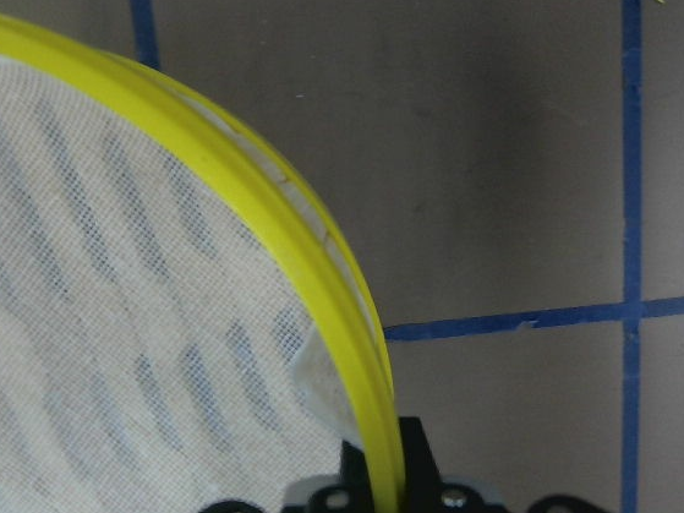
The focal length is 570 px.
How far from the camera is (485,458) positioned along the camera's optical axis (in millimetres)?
327

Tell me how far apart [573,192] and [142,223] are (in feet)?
0.75

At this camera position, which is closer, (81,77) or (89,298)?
(81,77)

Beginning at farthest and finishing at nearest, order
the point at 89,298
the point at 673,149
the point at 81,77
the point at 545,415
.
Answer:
1. the point at 545,415
2. the point at 673,149
3. the point at 89,298
4. the point at 81,77

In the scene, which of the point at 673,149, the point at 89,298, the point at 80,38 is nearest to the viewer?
the point at 89,298

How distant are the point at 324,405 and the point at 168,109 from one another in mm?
83

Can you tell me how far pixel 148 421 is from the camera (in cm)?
16.3

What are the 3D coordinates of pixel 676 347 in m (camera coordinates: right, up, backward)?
(0.187, -0.051, -0.320)

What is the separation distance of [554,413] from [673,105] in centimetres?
17.6

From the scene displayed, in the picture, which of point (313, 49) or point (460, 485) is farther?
point (313, 49)

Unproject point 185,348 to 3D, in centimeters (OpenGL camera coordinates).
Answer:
(-4.3, -2.5, -15.7)

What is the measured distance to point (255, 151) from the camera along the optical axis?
11.7cm

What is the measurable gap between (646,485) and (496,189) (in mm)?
202

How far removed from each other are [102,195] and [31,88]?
29 mm

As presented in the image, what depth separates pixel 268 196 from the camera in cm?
10.8

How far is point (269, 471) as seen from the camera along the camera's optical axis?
0.538ft

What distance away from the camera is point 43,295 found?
0.15m

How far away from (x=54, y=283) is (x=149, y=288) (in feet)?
0.09

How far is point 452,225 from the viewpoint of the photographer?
29.7cm

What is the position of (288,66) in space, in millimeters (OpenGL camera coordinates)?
(-26, 92, -274)

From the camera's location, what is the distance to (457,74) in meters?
0.28

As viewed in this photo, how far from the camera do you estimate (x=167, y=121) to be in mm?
105

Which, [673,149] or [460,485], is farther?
[673,149]
